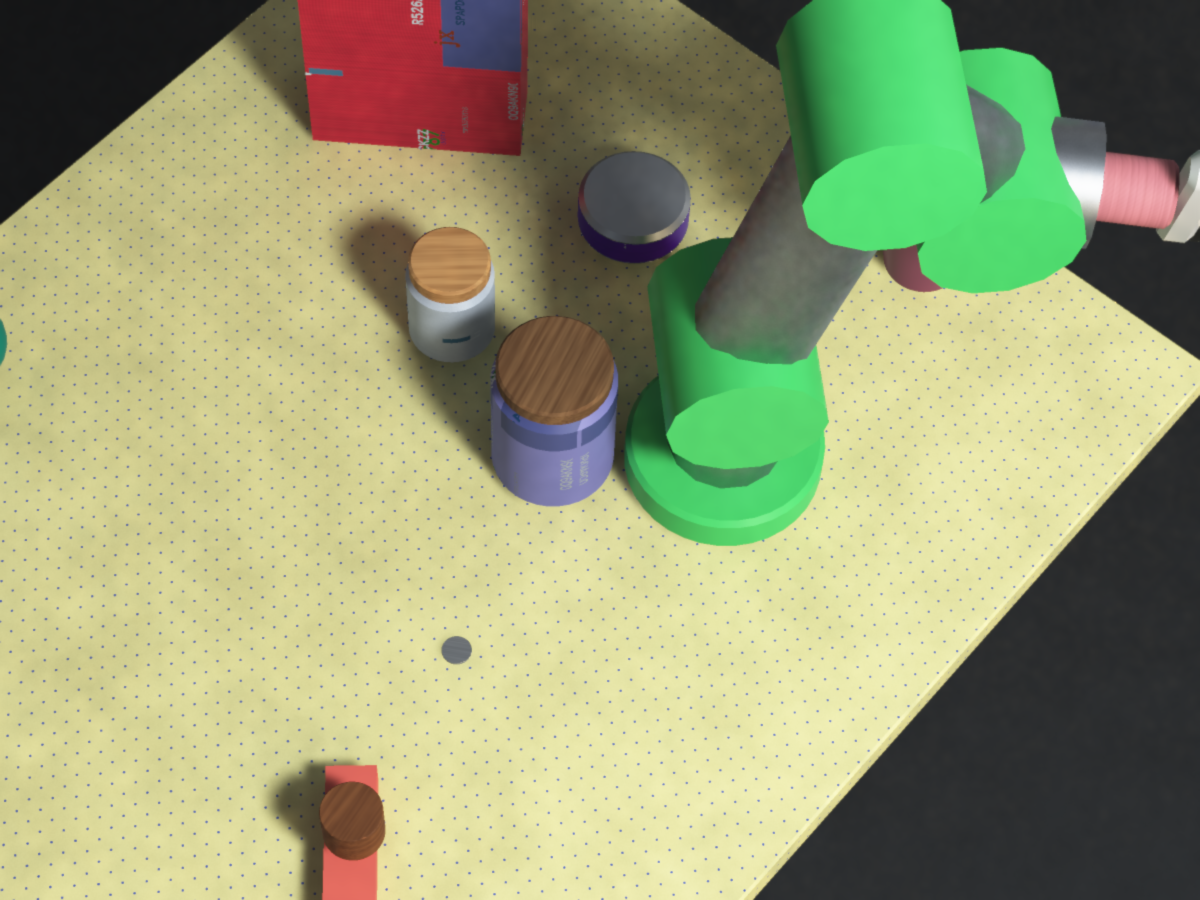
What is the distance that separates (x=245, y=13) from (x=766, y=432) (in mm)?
1319

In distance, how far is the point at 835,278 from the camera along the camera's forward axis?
172.4 centimetres

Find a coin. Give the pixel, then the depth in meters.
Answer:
(456, 650), 1.917 meters

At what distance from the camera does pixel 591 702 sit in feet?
6.241

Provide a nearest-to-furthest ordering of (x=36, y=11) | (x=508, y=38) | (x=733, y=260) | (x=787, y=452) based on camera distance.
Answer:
(x=733, y=260)
(x=787, y=452)
(x=508, y=38)
(x=36, y=11)

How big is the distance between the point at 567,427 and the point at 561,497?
0.307 feet

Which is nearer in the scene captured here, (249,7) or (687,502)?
(687,502)

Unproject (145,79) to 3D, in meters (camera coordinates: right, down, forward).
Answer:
(-0.485, -0.395, 2.932)

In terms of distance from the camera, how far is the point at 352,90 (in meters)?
2.071

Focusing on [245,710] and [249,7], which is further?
[249,7]

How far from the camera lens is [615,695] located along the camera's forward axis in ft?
6.251

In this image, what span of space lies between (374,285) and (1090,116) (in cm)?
114.1

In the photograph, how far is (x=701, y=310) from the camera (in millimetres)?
1818

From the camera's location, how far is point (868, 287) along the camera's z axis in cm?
207.8

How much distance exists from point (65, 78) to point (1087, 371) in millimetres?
1329

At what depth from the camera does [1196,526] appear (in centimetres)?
269.7

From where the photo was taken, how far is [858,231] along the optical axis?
1646mm

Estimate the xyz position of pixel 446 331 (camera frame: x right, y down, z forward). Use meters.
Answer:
(-0.111, -0.086, 1.991)

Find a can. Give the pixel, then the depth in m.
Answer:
(633, 207), 2.066 m
